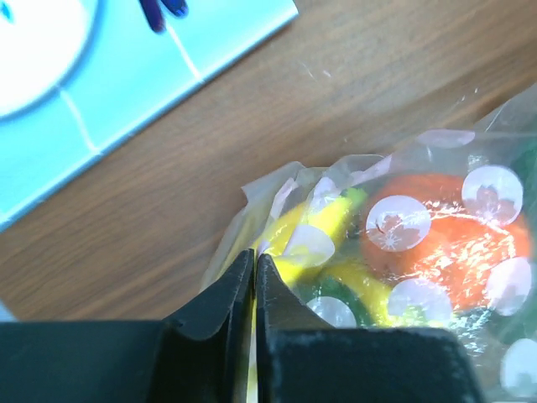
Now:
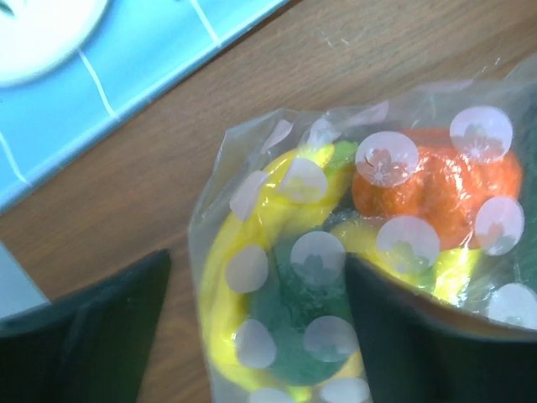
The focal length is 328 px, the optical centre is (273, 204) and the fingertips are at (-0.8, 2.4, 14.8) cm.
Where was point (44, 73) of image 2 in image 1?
[22, 109]
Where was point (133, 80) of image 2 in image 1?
[115, 115]
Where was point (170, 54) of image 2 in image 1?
[152, 90]
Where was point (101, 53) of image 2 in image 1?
[82, 88]
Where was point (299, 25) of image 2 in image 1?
[281, 58]
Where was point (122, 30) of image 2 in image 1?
[103, 66]
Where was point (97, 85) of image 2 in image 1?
[78, 120]
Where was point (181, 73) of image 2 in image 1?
[163, 108]
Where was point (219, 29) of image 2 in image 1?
[200, 65]
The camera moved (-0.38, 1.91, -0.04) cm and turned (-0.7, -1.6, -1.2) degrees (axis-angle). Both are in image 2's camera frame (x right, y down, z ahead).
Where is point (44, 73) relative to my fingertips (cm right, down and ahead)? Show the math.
Match in image 1: (22, 109)
Lens distortion: small
Without the rotation = (22, 109) rotated by (0.7, 1.6, 1.2) degrees = (37, 102)
Parallax in y = 102 - 73 = 29 px
Pixels from centre = 102 - 204 = -102 px
Depth = (focal length · move down - pixels from centre · move ahead) / parallax = (328 · 1.91 - (-102) · (-0.04)) / 29 = (626.48 - 4.08) / 29 = 622.4 / 29 = 21.5 cm
Right of the camera ≈ -15.3 cm
Down from the camera ≈ -8.6 cm
From the fingertips = (right, down, depth) - fingertips = (-15.3, -8.6, 21.5) - (-0.8, 2.4, 14.8) = (-14.5, -11.0, 6.7) cm
Is that point where the fingertips would close? no
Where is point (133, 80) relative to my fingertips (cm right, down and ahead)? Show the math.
Match in image 1: (115, 115)
Lens distortion: small
Without the rotation = (115, 115) rotated by (0.7, 1.6, 1.2) degrees = (128, 109)
Parallax in y = 109 - 80 = 29 px
Pixels from centre = 109 - 204 = -95 px
Depth = (focal length · move down - pixels from centre · move ahead) / parallax = (328 · 1.91 - (-95) · (-0.04)) / 29 = (626.48 - 3.8) / 29 = 622.68 / 29 = 21.5 cm
Right of the camera = (x - centre x) · depth / focal length = (133 - 273) · 21.5 / 328 = -9.2 cm
Down from the camera = (y - centre y) · depth / focal length = (80 - 204) · 21.5 / 328 = -8.1 cm
From the fingertips = (right, down, depth) - fingertips = (-9.2, -8.1, 21.5) - (-0.8, 2.4, 14.8) = (-8.4, -10.5, 6.7) cm
Is that point where the fingertips would close? no
